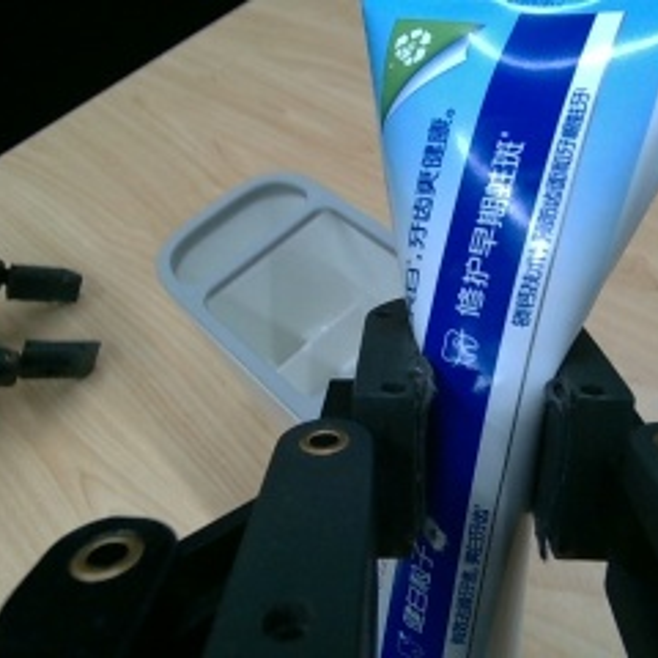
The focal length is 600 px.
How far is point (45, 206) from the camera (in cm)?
44.8
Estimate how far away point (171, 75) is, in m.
0.532
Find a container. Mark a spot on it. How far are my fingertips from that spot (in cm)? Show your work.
Where the fingertips would meet: at (465, 374), depth ≈ 11.2 cm
Container: at (261, 294), depth ≈ 24.9 cm
Ahead = object depth − fingertip depth = 24.9 − 11.2 = 13.7 cm
Right of the fingertips ≈ -7.4 cm
Down from the fingertips ≈ -2.3 cm
Total distance = √(ahead² + right² + down²) = √(13.7² + (-7.4)² + (-2.3)²) = 15.7 cm
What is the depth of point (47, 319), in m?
0.385
